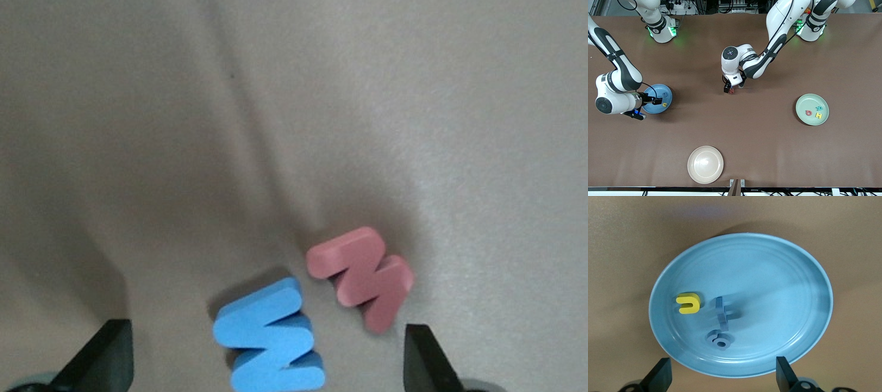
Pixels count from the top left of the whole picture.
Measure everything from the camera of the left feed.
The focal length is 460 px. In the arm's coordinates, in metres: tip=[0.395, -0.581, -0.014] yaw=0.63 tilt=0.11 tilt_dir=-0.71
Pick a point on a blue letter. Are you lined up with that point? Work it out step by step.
Blue letter: at (269, 341)
Spot straight below the gripper: (270, 346)
Gap right in the picture ≈ 0.000 m
Gap up in the picture ≈ 0.011 m
Picture right, in the arm's axes = (cos(yaw), sin(yaw)) = (cos(0.63), sin(0.63)) = (0.808, 0.589)
Picture up, in the arm's axes = (-sin(yaw), cos(yaw)) = (-0.589, 0.808)
Move = gap right · picture right + gap up · picture up = 0.000 · (0.808, 0.589) + 0.011 · (-0.589, 0.808) = (-0.006, 0.009) m
Target = tip + move = (0.395, -0.581) + (-0.006, 0.009) = (0.389, -0.572) m
Length of the move = √((-0.006)² + 0.009²) = 0.011 m
Lined up (within 0.02 m)? 0.011 < 0.02, so yes
